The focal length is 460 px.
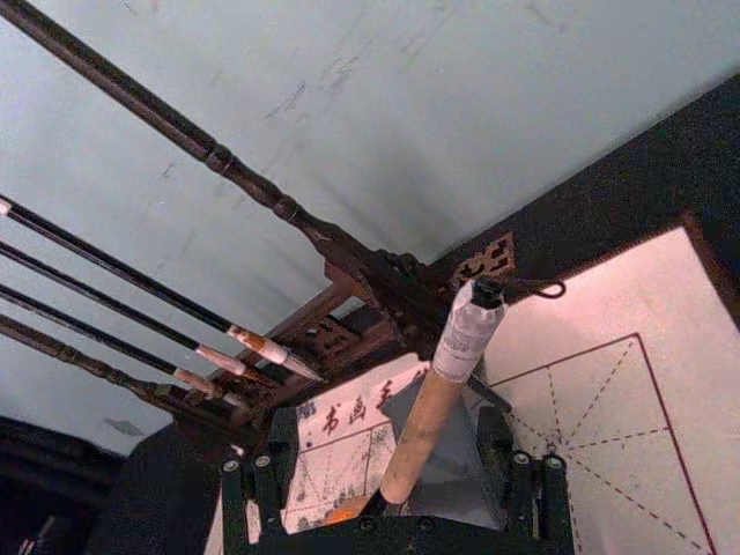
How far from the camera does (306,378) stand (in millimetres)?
345

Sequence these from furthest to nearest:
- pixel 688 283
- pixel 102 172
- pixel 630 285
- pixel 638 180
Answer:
pixel 102 172, pixel 638 180, pixel 630 285, pixel 688 283

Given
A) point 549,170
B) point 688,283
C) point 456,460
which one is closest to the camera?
point 456,460

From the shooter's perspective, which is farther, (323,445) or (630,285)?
(323,445)

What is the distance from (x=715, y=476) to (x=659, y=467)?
0.063 feet

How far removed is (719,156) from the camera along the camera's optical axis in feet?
0.814

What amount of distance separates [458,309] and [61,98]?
1.157 ft

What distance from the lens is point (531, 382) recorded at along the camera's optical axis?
0.263m

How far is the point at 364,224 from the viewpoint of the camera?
0.398m

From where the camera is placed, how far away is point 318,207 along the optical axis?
38.9cm

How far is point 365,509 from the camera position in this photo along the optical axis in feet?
0.690

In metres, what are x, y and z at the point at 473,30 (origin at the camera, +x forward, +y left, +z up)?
(0.271, -0.064, 0.148)

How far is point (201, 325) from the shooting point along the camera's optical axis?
544mm

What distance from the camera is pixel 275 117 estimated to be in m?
0.327

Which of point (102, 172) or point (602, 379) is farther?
point (102, 172)

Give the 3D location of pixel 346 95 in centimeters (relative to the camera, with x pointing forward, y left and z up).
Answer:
(31.0, 1.4, 12.5)

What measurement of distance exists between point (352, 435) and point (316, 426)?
0.194 ft

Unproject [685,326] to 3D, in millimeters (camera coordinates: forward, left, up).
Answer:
(213, -150, -23)

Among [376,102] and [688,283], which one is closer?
[688,283]

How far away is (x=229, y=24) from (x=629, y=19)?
0.780ft

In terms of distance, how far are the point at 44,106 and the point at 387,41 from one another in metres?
0.265

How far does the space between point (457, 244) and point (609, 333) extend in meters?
0.181

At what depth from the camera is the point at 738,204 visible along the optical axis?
226 mm
